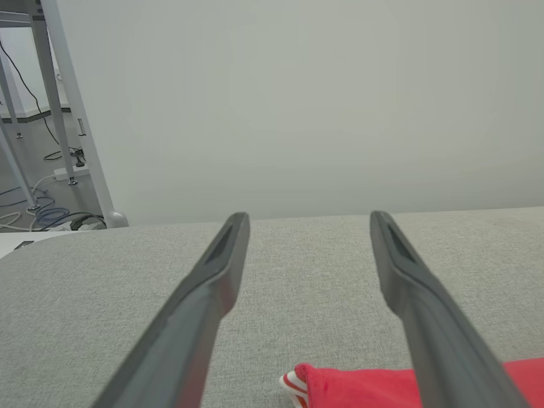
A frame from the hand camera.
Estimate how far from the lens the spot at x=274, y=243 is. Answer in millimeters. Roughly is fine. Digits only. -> 394
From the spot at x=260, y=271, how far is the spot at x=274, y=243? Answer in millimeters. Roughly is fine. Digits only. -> 58
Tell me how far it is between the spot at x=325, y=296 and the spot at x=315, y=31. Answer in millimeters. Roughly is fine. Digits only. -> 461
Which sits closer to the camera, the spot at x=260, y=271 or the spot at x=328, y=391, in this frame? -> spot at x=328, y=391
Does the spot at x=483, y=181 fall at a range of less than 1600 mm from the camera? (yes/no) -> Yes.
